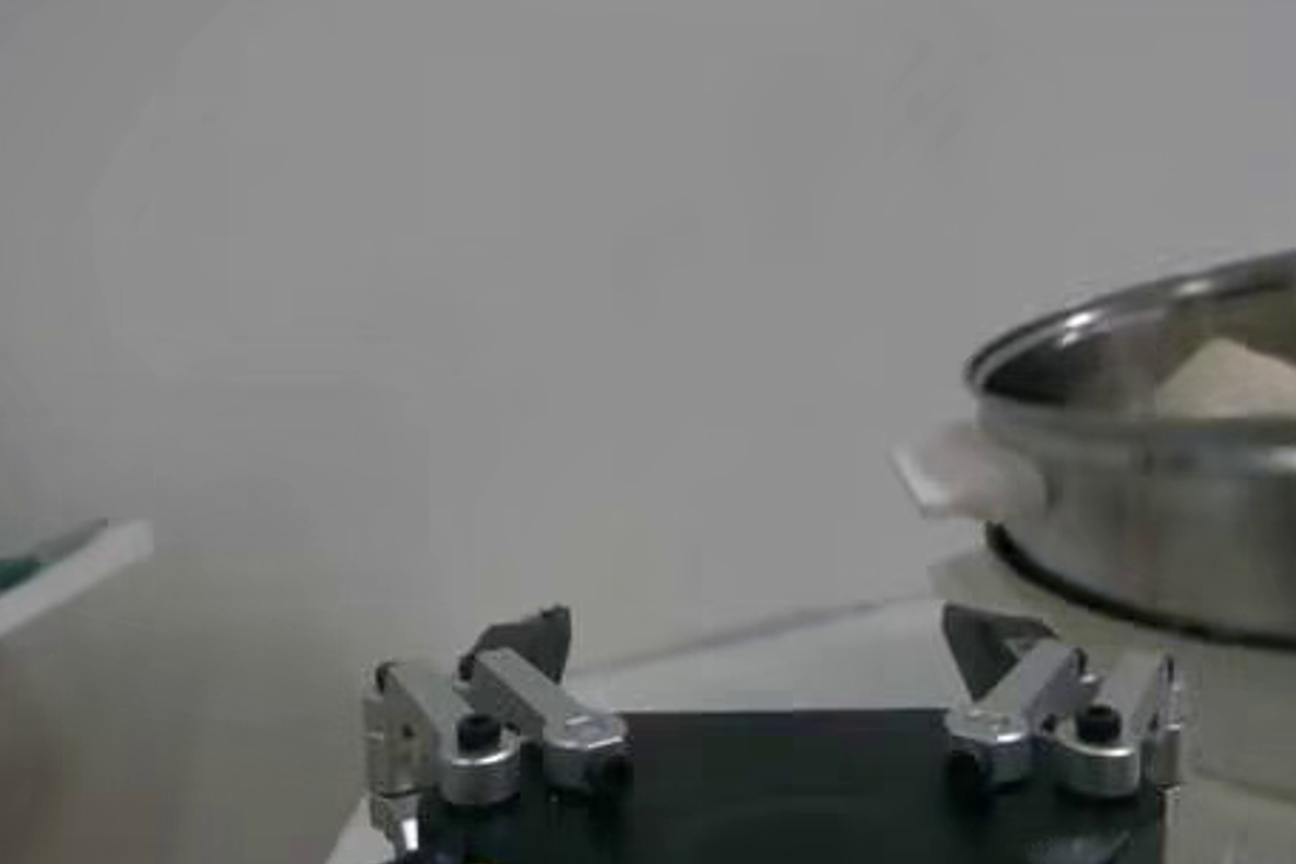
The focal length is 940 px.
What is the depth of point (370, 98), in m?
0.650
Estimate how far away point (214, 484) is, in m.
0.710
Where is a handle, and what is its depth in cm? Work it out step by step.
Position in the image: (970, 481)
Opposite edges: (896, 471), (1035, 471)
Size in pixels = 1035 - 896 = 139 px
True size: about 5.6 cm
Distance = focal length * true size / size in pixels = 940 * 5.6 / 139 = 37.9 cm
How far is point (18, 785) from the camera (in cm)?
76.4
